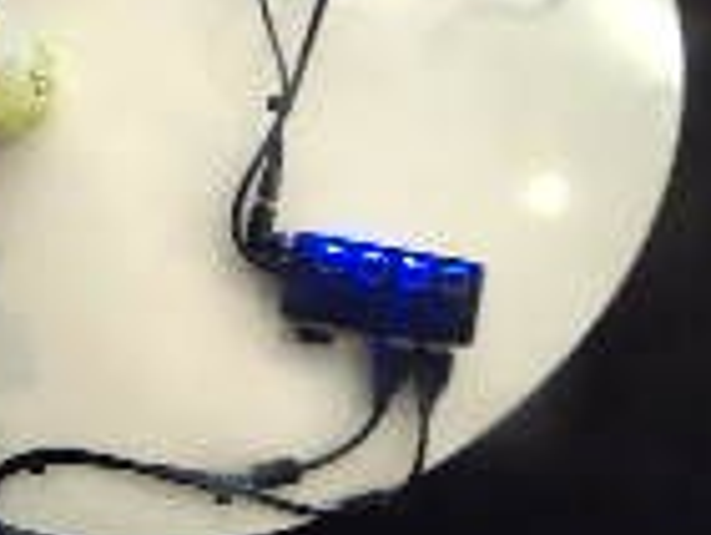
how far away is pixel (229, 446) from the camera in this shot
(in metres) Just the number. 0.169
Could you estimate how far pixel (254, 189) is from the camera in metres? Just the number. 0.176
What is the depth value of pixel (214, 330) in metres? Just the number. 0.172
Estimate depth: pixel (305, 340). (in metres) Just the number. 0.168
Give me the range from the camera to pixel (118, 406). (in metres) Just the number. 0.163
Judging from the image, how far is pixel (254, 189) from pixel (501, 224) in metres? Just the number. 0.124
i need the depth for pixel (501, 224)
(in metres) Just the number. 0.192
